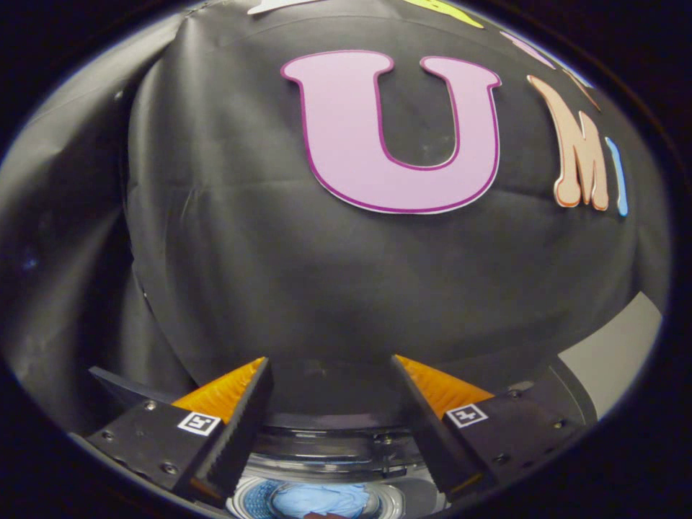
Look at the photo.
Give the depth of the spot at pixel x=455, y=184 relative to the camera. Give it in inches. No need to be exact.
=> About 11 in.
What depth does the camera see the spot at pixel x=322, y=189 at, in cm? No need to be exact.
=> The camera is 29 cm from the spot at pixel x=322, y=189.
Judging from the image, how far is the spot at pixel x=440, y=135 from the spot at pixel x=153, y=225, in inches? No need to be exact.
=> Roughly 16 in in a straight line.
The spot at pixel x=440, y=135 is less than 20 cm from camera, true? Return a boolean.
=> False
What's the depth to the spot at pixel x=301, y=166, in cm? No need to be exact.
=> Depth: 28 cm.
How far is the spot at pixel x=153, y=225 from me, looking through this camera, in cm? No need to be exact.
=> Estimated at 24 cm.
